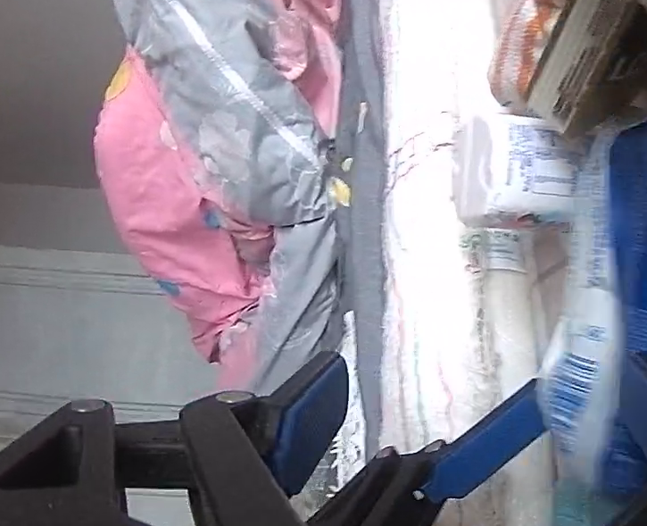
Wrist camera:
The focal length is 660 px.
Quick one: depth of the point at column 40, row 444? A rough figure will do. 8 cm
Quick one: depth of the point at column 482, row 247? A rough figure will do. 33 cm
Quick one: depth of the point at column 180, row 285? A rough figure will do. 135 cm
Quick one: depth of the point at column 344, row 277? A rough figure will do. 85 cm
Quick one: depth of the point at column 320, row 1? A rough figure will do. 109 cm
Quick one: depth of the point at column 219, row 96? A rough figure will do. 87 cm
